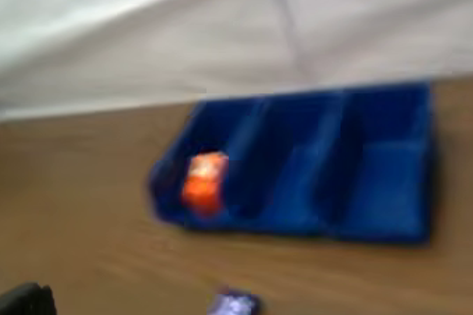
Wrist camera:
To approach the orange candy located at (204, 183) from its side facing away from the gripper, should you come in from the left or right, in the camera's view? Left
If the camera were level and pointing due south, would the tray located at (357, 220) be toward the west or east? West
